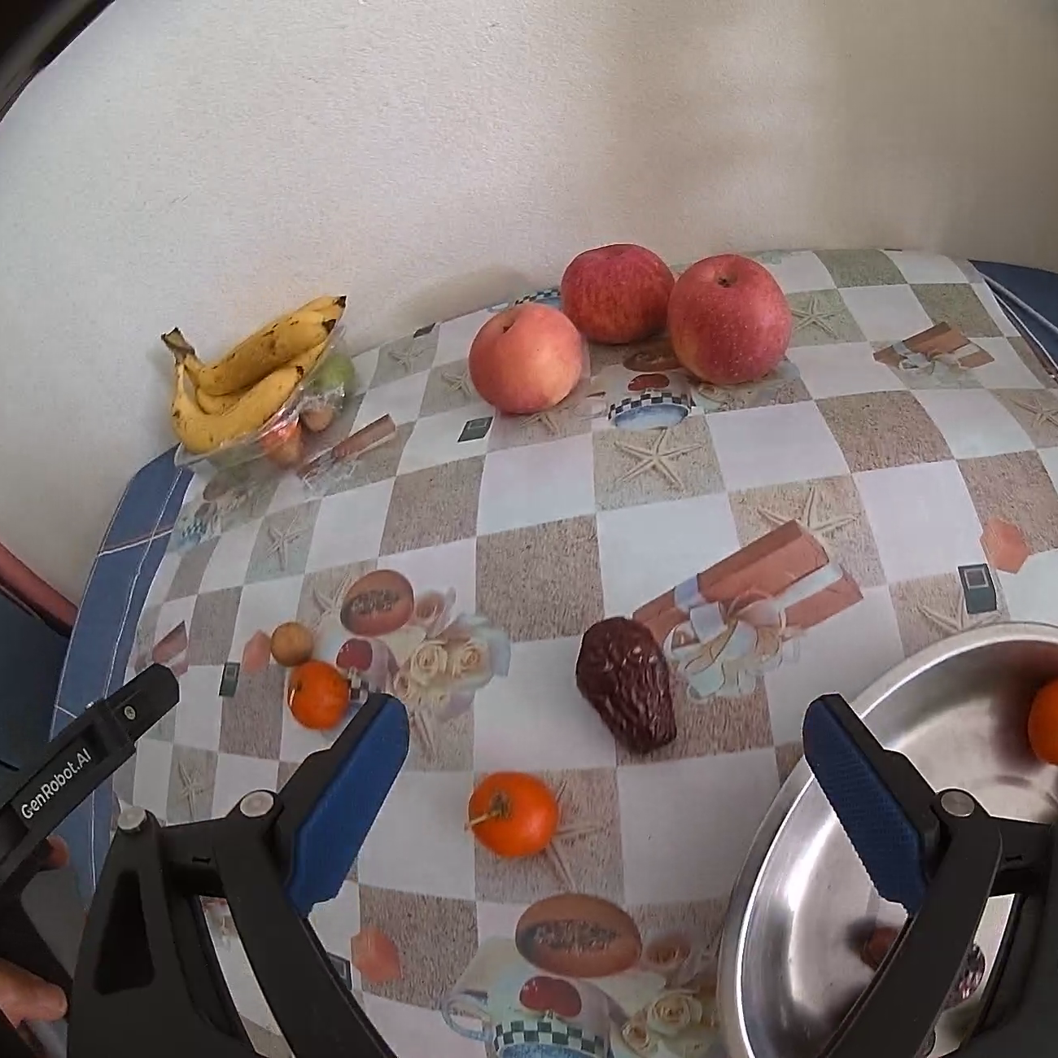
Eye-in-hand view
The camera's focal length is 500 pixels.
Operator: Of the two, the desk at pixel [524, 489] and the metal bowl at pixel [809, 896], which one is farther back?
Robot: desk
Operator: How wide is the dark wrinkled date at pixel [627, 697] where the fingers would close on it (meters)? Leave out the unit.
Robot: 0.035
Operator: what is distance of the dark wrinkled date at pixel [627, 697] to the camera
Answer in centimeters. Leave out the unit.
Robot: 19.0
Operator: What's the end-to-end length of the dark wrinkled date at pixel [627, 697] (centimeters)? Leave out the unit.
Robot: 5.7
